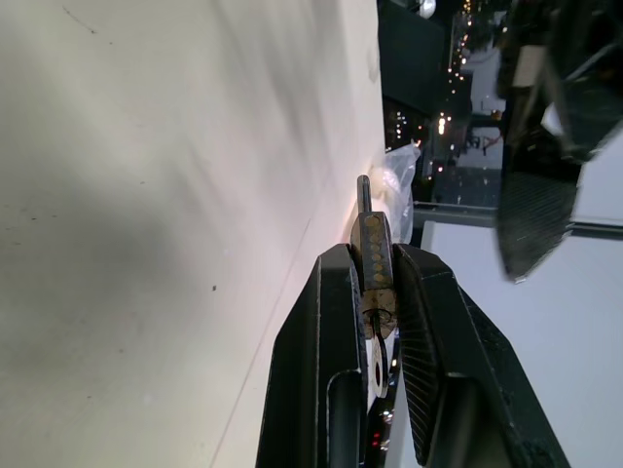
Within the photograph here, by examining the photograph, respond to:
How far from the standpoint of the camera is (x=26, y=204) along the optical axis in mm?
104

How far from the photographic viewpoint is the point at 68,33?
0.362 feet

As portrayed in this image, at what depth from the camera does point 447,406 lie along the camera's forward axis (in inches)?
2.37

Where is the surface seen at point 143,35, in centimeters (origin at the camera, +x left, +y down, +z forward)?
(5.9, -7.2, 13.8)

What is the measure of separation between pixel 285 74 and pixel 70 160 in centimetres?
17.4

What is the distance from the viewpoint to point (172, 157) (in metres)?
0.158

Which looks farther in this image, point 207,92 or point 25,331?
point 207,92

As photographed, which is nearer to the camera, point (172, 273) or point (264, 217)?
point (172, 273)

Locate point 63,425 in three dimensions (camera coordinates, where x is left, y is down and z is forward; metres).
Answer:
(0.078, 0.062, 0.122)

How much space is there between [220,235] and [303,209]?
0.407 feet

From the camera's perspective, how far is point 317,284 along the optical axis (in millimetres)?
78

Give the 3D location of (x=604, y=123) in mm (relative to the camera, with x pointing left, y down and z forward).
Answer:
(-84, -31, 107)

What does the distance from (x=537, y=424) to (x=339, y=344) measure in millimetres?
32

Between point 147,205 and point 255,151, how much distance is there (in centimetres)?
9.5

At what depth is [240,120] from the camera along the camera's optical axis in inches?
8.22

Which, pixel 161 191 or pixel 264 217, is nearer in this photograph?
pixel 161 191

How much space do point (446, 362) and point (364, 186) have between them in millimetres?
70

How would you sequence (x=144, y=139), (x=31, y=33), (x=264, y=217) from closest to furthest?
1. (x=31, y=33)
2. (x=144, y=139)
3. (x=264, y=217)

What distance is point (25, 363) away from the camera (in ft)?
0.356

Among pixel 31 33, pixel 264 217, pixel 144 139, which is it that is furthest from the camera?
pixel 264 217

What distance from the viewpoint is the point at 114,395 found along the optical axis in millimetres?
141

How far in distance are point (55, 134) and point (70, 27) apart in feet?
0.104

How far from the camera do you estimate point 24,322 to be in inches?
4.21
